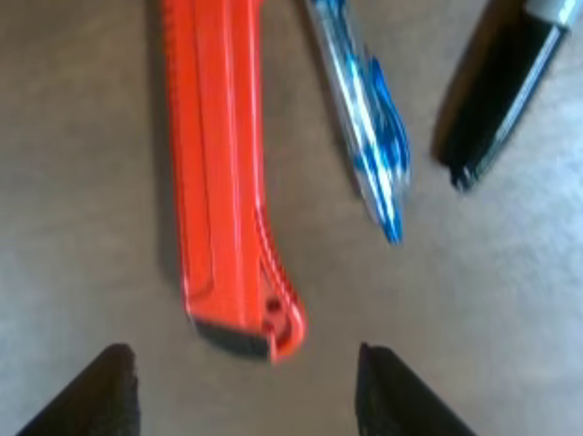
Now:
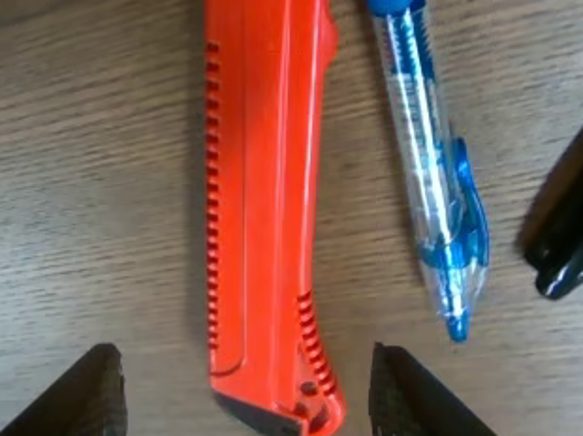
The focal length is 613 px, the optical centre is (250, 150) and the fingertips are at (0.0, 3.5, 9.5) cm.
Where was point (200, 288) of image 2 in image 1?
[169, 229]
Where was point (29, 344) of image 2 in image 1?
[13, 308]
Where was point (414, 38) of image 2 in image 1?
out of view
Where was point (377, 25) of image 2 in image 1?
out of view
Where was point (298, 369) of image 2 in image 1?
[262, 286]
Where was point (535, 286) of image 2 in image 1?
[451, 188]
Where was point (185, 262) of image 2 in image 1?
[154, 205]
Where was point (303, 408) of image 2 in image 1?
[270, 324]
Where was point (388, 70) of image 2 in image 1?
[309, 1]
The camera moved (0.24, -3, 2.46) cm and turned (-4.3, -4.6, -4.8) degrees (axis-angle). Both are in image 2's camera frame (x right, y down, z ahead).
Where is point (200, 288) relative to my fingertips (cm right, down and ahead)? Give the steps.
In image 1: (169, 229)
Lens distortion: small
Corrected for the turn = (169, 229) rotated by (4.3, 4.6, 4.8) degrees = (215, 177)
Parallax in y = 177 - 288 = -111 px
Pixels from centre = 177 - 150 = 27 px
Depth = (focal length * move down - pixels from centre * move ahead) / parallax = (613 * (-3) - 27 * 2.46) / (-111) = (-1839 - 66.42) / (-111) = -1905.42 / (-111) = 17.2 cm
Right of the camera = (x - centre x) * depth / focal length = (200 - 250) * 17.2 / 613 = -1.4 cm
Down from the camera = (y - centre y) * depth / focal length = (288 - 150) * 17.2 / 613 = 3.9 cm
Offset = (right, down, depth) - fingertips = (-1.4, 3.9, 17.2) - (0.0, 3.5, 9.5) = (-1.4, 0.4, 7.7) cm
Between the fingers? no
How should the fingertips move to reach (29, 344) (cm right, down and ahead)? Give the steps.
In image 1: (13, 308)
Lens distortion: small
Corrected for the turn = (13, 308) rotated by (4.3, 4.6, 4.8) degrees = (61, 239)
Parallax in y = 239 - 344 = -105 px
Pixels from centre = 239 - 150 = 89 px
Depth = (focal length * move down - pixels from centre * move ahead) / parallax = (613 * (-3) - 89 * 2.46) / (-105) = (-1839 - 218.94) / (-105) = -2057.94 / (-105) = 19.6 cm
Right of the camera = (x - centre x) * depth / focal length = (29 - 250) * 19.6 / 613 = -7.1 cm
Down from the camera = (y - centre y) * depth / focal length = (344 - 150) * 19.6 / 613 = 6.2 cm
Offset = (right, down, depth) - fingertips = (-7.1, 6.2, 19.6) - (0.0, 3.5, 9.5) = (-7.1, 2.7, 10.1) cm
Between the fingers? no
